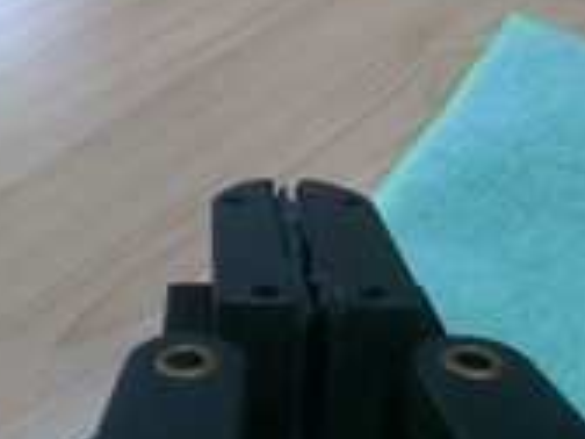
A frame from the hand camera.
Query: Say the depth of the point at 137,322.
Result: 18.0 cm
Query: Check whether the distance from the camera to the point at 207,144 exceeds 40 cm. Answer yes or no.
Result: no
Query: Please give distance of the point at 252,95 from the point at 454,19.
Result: 7.1 cm
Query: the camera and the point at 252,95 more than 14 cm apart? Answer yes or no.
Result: yes
